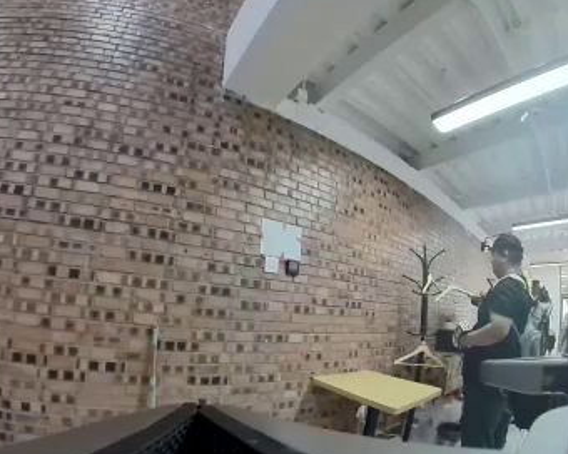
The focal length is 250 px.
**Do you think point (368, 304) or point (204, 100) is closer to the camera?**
point (204, 100)

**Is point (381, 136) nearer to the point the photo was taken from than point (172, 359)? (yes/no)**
no

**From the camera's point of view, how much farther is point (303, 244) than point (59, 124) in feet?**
2.4

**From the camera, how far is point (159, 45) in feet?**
4.6

